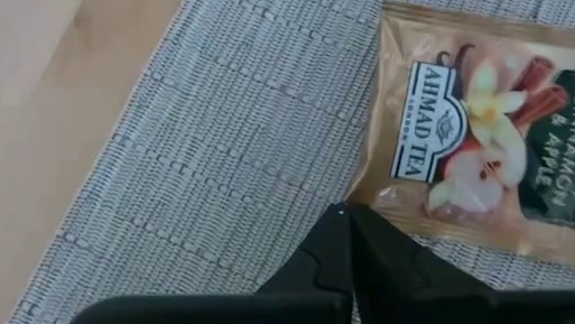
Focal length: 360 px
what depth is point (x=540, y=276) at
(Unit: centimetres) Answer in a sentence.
The depth of point (x=540, y=276) is 9.7 centimetres.
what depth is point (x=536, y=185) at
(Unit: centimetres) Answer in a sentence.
The depth of point (x=536, y=185) is 9.4 centimetres.
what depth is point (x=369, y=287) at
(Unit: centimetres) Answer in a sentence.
The depth of point (x=369, y=287) is 8.0 centimetres.
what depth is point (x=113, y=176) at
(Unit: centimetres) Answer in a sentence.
The depth of point (x=113, y=176) is 10.2 centimetres.
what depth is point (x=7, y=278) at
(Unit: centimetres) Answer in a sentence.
The depth of point (x=7, y=278) is 10.3 centimetres.
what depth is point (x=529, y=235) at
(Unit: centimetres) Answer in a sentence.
The depth of point (x=529, y=235) is 9.5 centimetres.
